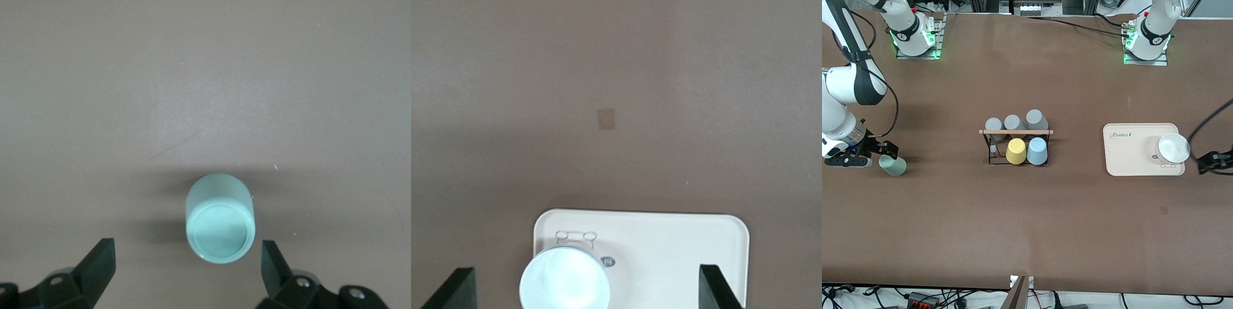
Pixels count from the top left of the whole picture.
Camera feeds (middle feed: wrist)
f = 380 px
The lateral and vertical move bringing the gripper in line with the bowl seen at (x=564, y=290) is 5.9 cm left and 19.6 cm down.
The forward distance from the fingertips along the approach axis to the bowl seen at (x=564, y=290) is 35.4 cm.
